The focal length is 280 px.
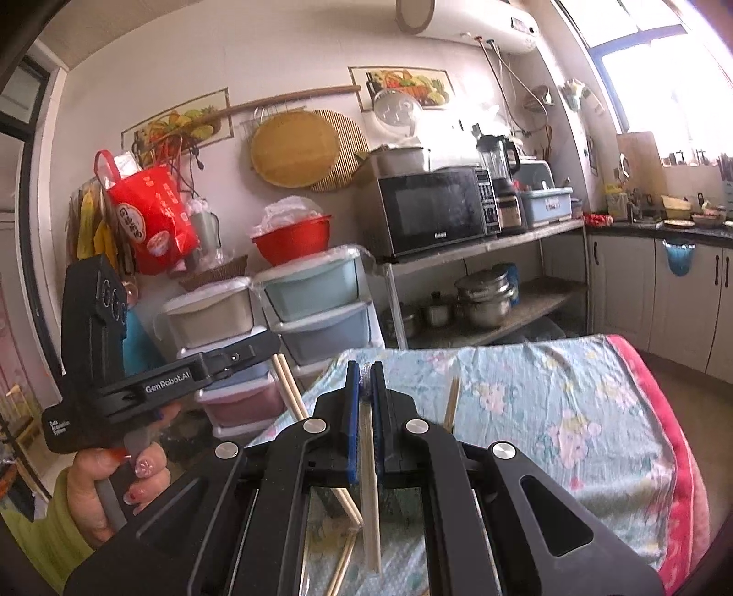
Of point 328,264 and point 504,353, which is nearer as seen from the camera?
point 504,353

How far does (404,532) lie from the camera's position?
0.838ft

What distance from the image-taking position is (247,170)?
3.312 ft

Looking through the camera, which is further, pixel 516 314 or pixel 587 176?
pixel 587 176

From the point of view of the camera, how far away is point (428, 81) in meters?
1.139

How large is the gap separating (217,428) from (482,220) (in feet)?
4.095

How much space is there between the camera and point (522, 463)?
0.192ft

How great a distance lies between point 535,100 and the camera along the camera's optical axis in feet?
3.717

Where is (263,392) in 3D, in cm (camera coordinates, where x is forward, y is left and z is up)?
(85.7, 33.3, -30.0)

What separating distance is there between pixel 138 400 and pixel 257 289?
750 mm

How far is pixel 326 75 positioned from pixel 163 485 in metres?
1.484

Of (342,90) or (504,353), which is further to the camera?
(342,90)

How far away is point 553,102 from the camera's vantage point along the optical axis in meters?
1.113

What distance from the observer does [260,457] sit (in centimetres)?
7.0

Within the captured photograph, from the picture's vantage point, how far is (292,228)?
31.89 inches

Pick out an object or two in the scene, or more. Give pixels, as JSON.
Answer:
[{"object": "clamped chopstick", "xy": [370, 463]}]

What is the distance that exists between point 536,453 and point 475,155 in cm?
142.9

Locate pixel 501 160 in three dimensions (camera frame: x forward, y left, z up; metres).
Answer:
(0.959, -0.569, 0.583)
